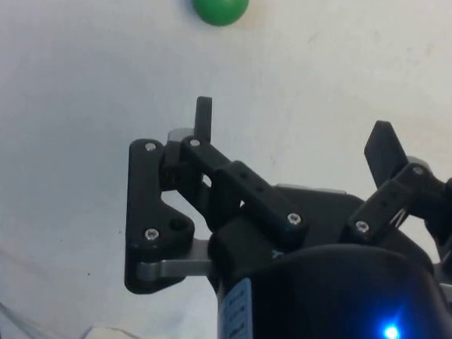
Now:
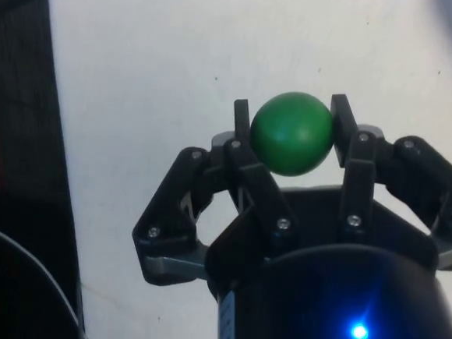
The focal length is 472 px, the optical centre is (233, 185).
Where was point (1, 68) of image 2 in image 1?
out of view
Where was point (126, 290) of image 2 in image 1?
[44, 239]
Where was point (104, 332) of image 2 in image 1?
[16, 290]
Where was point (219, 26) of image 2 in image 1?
out of view
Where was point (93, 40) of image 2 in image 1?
out of view
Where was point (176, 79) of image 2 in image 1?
out of view
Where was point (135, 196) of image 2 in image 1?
[52, 112]
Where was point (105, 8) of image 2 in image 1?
out of view
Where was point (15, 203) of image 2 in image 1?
out of view
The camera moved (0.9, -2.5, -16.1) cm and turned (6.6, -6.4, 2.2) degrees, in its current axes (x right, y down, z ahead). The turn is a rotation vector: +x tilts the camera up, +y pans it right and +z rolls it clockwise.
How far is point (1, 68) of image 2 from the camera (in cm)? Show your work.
In image 1: out of view, so can't triangulate
Estimated depth ≈ 104.9 cm
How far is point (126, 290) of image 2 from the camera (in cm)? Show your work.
In image 1: (44, 239)
Lens distortion: small
Without the rotation = (44, 239) rotated by (-6.6, 6.4, -2.2) degrees = (103, 298)
Shift in x = 103 - 126 = -23 px
Pixels from centre = 103 - 233 = -130 px
Depth = (focal length · move right - pixels from centre · move ahead) / shift = (472 · 0.9 - (-130) · (-16.1)) / (-23) = (424.8 - 2093) / (-23) = -1668.2 / (-23) = 72.5 cm
